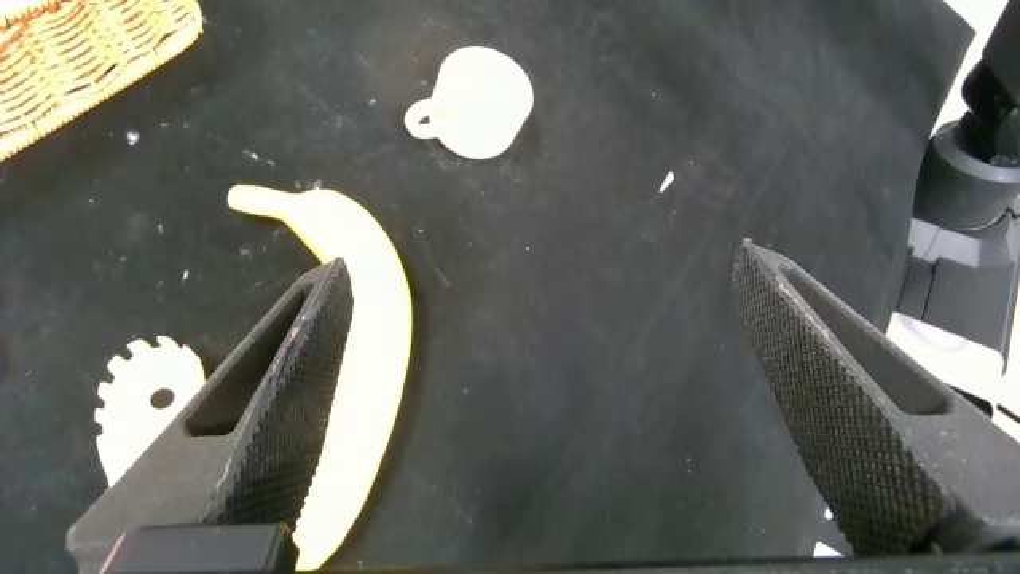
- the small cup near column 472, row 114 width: 5.1 centimetres.
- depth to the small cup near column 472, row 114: 28.4 centimetres.
